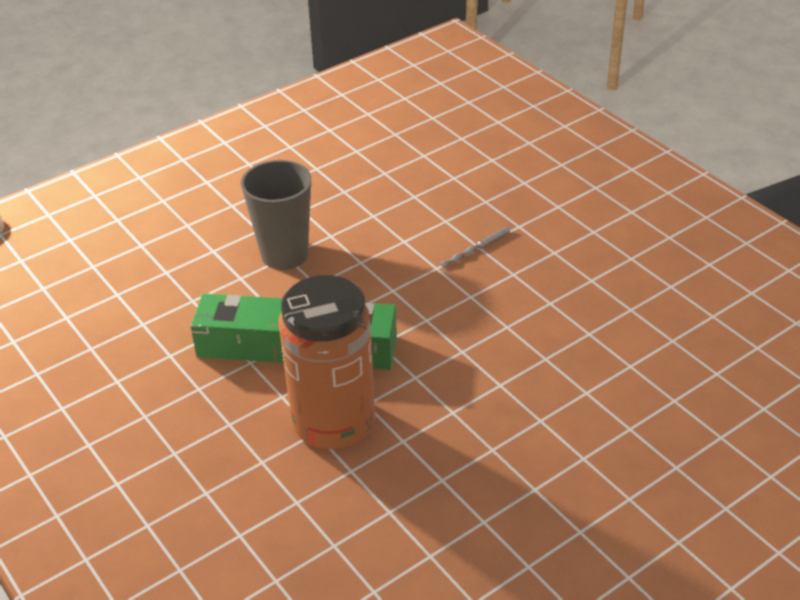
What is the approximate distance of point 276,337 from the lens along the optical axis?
1119 millimetres

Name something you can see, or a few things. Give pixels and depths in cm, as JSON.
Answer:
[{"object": "cup", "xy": [281, 216], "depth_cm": 118.7}]

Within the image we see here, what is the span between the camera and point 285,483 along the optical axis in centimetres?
103.2

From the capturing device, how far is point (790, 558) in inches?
37.85

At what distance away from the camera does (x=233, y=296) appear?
1.151 m

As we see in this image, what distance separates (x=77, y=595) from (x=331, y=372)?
0.881 feet

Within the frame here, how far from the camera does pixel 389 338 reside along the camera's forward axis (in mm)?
1103

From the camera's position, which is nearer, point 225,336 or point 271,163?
point 225,336

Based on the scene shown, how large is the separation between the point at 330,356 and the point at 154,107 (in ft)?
7.369

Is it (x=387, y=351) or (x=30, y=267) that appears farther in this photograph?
(x=30, y=267)

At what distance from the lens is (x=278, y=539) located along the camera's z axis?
38.88 inches

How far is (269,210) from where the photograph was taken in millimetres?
1181

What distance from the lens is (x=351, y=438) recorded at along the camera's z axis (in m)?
1.049

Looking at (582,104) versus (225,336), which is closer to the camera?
(225,336)

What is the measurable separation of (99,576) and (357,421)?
0.249 metres

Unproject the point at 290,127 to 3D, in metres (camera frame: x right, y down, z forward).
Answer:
(-0.132, -0.208, 1.442)

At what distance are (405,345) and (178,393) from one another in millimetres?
220

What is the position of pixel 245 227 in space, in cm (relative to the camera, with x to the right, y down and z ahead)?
(-16.8, -7.9, 129.9)
